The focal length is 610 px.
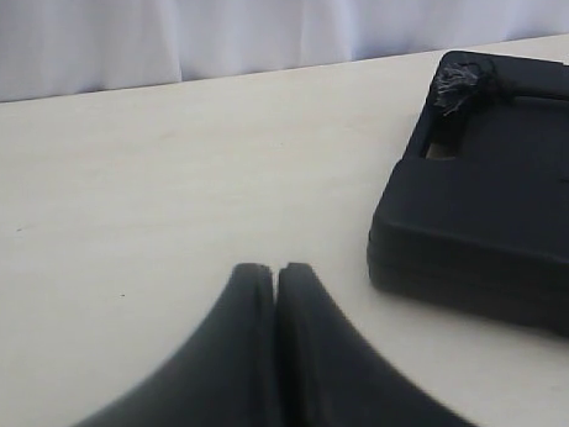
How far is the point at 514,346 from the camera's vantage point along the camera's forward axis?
0.354 m

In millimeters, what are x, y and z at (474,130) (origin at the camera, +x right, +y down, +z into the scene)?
(137, -60, 438)

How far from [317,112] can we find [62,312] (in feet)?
1.019

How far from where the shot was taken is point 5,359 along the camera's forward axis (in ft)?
1.166

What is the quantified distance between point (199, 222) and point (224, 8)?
27.7 centimetres

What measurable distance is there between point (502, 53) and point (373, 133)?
24.5 cm

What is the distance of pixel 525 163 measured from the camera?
40.0cm

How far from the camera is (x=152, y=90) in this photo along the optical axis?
639 mm

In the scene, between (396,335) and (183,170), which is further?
(183,170)

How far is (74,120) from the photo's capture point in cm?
59.0

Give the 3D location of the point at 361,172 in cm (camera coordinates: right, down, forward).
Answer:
(6.3, -3.4, 50.2)

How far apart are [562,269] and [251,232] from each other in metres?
0.206

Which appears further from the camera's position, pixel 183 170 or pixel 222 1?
pixel 222 1

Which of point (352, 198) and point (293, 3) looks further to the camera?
point (293, 3)

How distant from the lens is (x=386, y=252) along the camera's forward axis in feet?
1.191

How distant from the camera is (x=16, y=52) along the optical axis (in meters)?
0.598

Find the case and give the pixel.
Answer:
(542, 215)

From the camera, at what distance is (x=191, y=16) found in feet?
2.032
